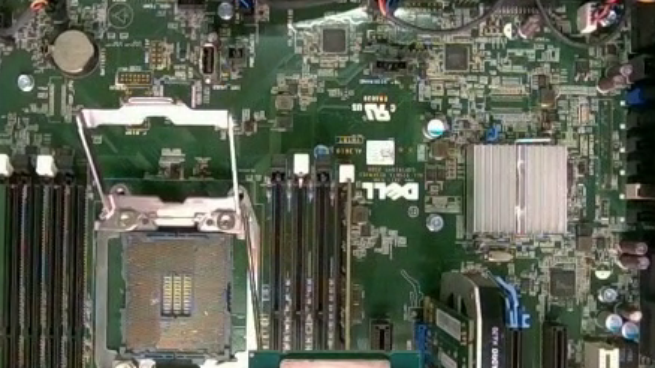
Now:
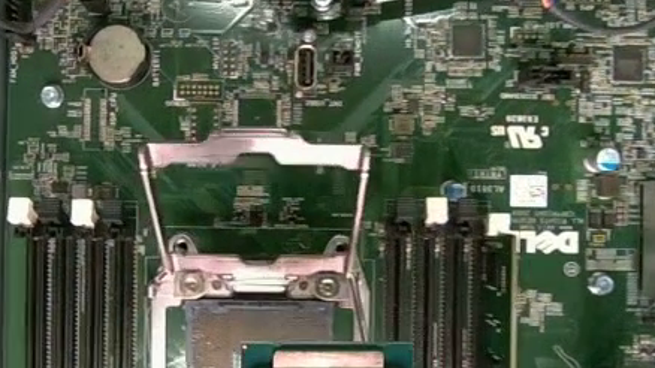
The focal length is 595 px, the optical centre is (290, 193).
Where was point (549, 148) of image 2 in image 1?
[396, 121]
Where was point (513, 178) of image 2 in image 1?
[368, 143]
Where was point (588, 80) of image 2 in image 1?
[425, 69]
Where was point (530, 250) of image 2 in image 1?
[381, 197]
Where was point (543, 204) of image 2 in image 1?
[391, 162]
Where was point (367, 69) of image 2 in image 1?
[258, 62]
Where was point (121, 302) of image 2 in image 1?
[75, 234]
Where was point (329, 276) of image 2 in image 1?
[227, 213]
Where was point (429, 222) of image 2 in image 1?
[296, 172]
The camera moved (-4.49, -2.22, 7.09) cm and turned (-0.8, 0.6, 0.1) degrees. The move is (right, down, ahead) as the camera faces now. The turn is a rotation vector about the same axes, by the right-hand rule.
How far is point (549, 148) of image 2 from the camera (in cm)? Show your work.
Match in image 1: (396, 121)
Lens distortion: small
With the camera's turn undone = (396, 121) rotated by (0.8, -0.6, -0.1) degrees = (390, 113)
Disparity in x = 390 − 549 = -159 px
Pixels from centre = 390 − 290 = 100 px
Depth = (focal length × move right − pixels from centre × move ahead) / disparity = (595 × (-4.49) − 100 × 7.09) / (-159) = (-2671.55 − 709) / (-159) = -3380.55 / (-159) = 21.3 cm
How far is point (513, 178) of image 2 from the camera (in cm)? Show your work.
Match in image 1: (368, 143)
Lens distortion: small
With the camera's turn undone = (368, 143) rotated by (0.8, -0.6, -0.1) degrees = (362, 135)
Disparity in x = 362 − 513 = -151 px
Pixels from centre = 362 − 290 = 72 px
Depth = (focal length × move right − pixels from centre × move ahead) / disparity = (595 × (-4.49) − 72 × 7.09) / (-151) = (-2671.55 − 510.48) / (-151) = -3182.03 / (-151) = 21.1 cm
